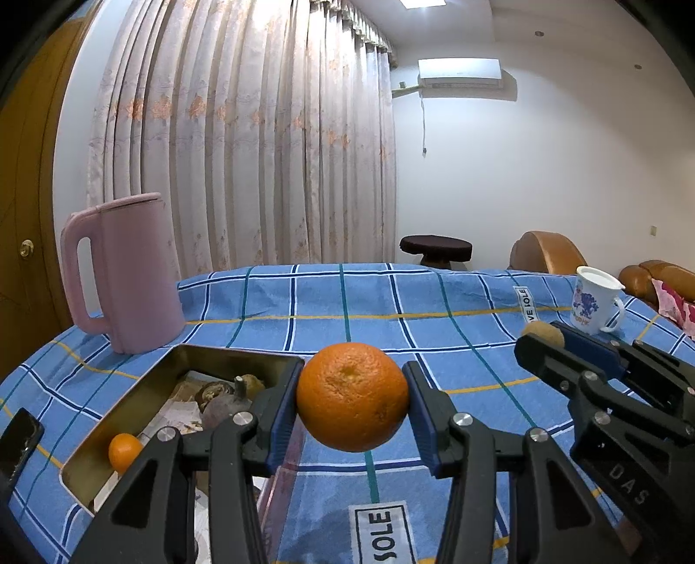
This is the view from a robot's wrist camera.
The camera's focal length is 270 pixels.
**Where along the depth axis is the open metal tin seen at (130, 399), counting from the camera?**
Roughly 6.2 inches

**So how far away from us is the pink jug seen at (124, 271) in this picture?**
Roughly 10.0 inches

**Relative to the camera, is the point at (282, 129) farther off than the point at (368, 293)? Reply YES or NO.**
YES

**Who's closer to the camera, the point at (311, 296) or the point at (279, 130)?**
The point at (311, 296)

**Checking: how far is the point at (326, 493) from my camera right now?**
Roughly 5.7 inches

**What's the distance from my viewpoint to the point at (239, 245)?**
Roughly 46.8 inches

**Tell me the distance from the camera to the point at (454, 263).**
Roughly 89.8 inches

